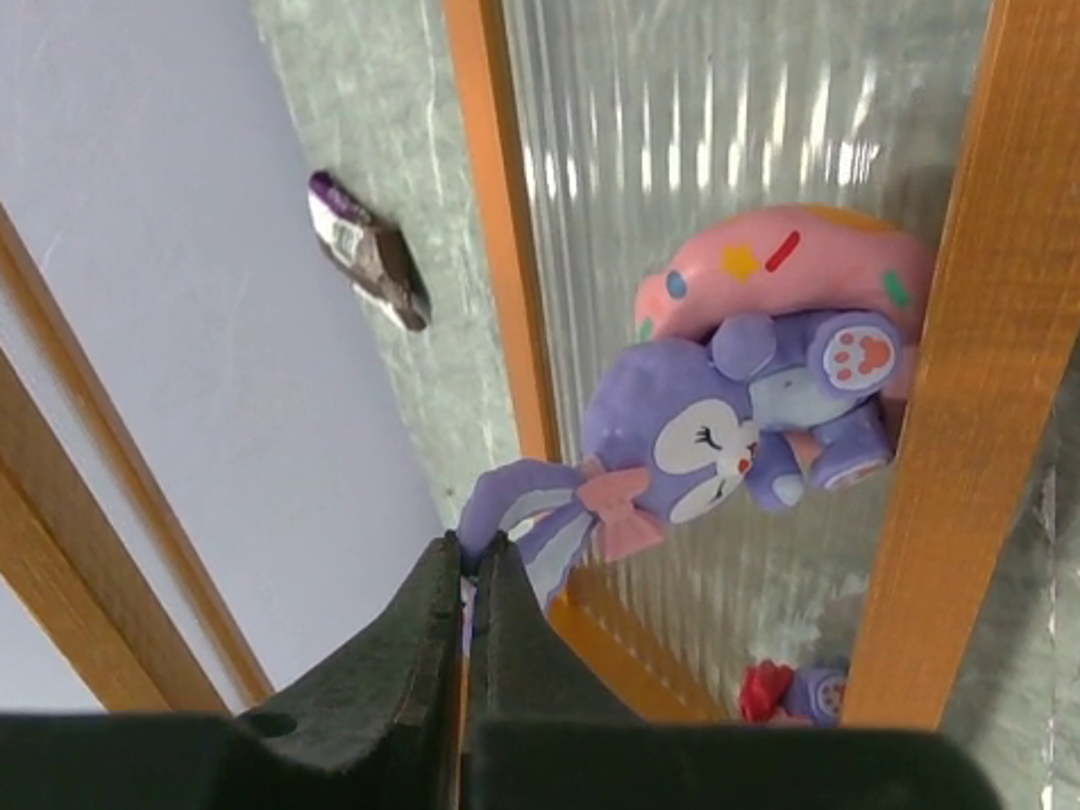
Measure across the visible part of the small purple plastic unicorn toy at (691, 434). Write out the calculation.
Actual size ≈ 7.8 cm
Opposite edges: (458, 528), (903, 349)
Size in pixels = √((903 - 458)² + (528 - 349)²) = 480 px
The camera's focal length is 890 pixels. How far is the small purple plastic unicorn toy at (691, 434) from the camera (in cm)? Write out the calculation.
Depth = focal length · actual size / size in pixels = 890 · 7.8 / 480 = 14.5 cm
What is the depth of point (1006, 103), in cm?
11.0
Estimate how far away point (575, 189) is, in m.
0.265
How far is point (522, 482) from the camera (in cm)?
14.9
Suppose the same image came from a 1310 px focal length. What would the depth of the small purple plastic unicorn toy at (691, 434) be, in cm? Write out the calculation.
Depth = focal length · actual size / size in pixels = 1310 · 7.8 / 480 = 21.3 cm
